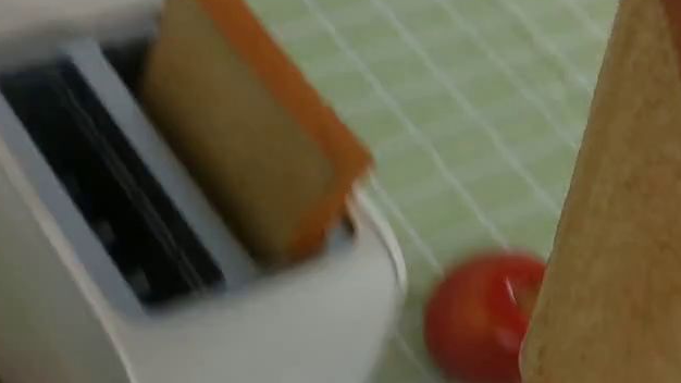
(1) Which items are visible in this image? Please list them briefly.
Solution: Toaster, bread, round red fruit, green patterned surface
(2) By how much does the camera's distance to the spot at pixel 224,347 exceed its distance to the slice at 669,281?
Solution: 21 centimeters
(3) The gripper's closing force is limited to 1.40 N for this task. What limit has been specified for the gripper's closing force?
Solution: 1.40 N
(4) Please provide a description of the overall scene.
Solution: A white toaster stands on a light green surface patterned with pale lines, with a slice of bread protruding from one of its slots. A round red object resembling an apple or a tomato lies nearby, and another bread-like piece is partly visible at the right edge. The image is somewhat blurred.
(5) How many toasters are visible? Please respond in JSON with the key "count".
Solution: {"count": 1}
